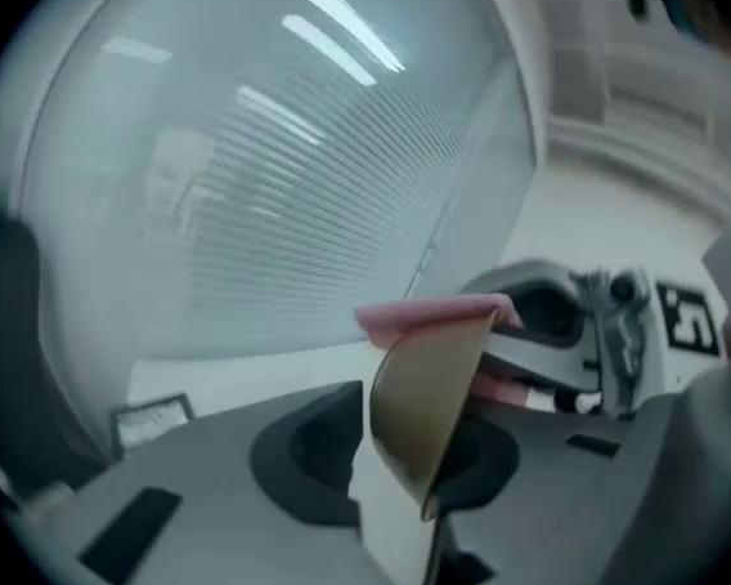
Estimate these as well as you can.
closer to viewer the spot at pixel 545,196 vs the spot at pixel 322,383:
The spot at pixel 322,383.
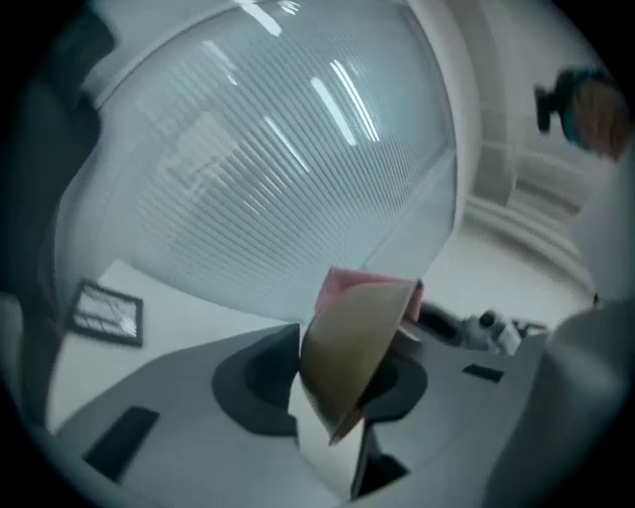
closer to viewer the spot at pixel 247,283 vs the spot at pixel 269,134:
The spot at pixel 269,134.
